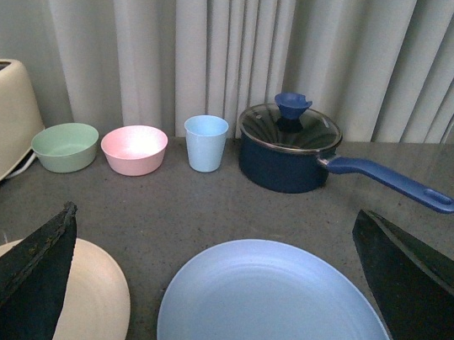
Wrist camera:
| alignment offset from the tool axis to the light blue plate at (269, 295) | Right by 8.7 centimeters, then down by 26.9 centimeters. |
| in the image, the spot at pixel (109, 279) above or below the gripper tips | Below. |
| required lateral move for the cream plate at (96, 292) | Left. |
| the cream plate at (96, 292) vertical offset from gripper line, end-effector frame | Down by 25.7 centimeters. |
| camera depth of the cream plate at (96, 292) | 36.8 centimeters. |
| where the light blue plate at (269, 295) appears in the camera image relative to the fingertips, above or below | Below. |
